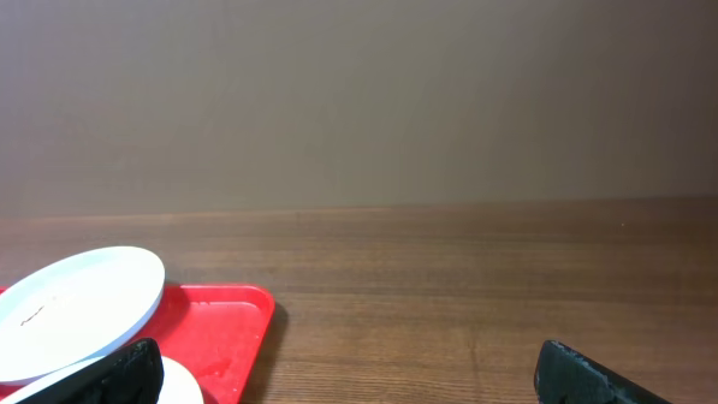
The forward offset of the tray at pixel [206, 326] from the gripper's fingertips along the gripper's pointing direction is 23.6 centimetres.
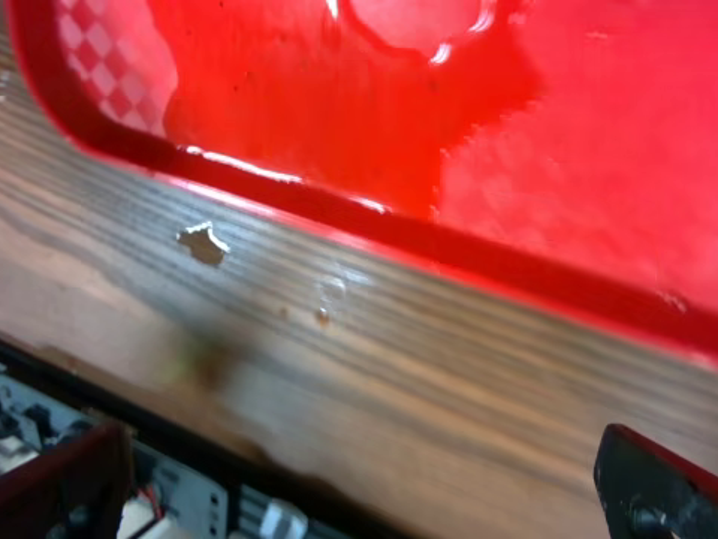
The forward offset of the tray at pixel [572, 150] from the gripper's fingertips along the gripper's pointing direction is 10.9 centimetres.
